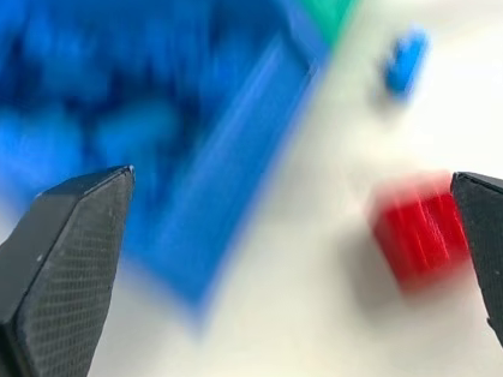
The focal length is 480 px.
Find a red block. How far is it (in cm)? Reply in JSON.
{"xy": [419, 232], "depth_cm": 17.0}
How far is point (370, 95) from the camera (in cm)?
22.7
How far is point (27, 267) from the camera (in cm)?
6.3
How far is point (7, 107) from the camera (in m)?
0.204
